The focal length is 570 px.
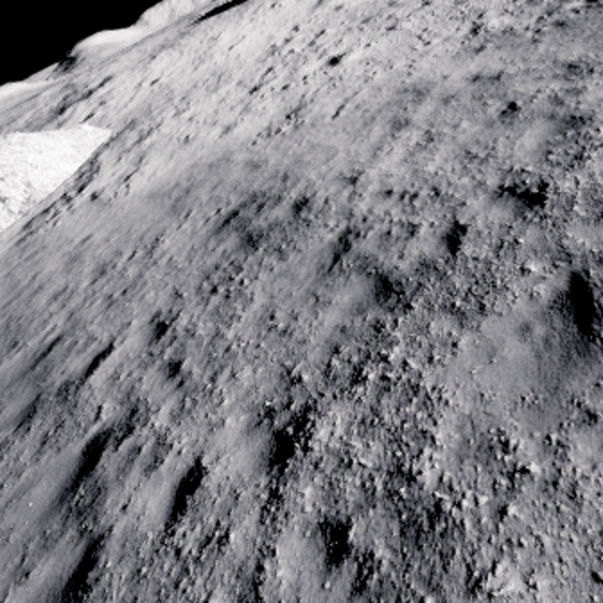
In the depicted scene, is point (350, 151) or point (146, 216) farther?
point (146, 216)

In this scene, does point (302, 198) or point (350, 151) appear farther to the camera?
point (350, 151)

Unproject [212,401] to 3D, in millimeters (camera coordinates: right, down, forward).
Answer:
(-981, 1111, 7055)

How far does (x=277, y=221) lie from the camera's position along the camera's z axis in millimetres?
10455

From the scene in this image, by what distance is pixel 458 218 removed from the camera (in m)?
7.33

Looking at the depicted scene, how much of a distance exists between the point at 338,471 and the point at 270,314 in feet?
10.5

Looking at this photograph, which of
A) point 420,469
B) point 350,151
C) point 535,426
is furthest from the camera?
point 350,151

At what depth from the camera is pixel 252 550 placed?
4.99 m

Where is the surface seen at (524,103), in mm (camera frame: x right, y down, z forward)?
(3951, -3513, 9403)

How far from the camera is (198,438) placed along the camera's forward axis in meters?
6.62

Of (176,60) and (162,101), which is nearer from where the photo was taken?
(162,101)

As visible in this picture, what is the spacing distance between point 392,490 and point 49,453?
5213 millimetres

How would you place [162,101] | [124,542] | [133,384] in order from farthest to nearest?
[162,101]
[133,384]
[124,542]

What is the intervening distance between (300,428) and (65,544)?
2.69m

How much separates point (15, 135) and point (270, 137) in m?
10.8

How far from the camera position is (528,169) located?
24.2ft

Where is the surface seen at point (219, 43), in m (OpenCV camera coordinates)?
(-4.08, -13.13, 28.63)

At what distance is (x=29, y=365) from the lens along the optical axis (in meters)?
10.9

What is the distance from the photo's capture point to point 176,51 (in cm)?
3059

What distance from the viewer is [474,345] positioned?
5.33 m

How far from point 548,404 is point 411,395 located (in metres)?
1.30

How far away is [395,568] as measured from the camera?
4.13 metres

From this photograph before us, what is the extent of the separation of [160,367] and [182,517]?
2.94m
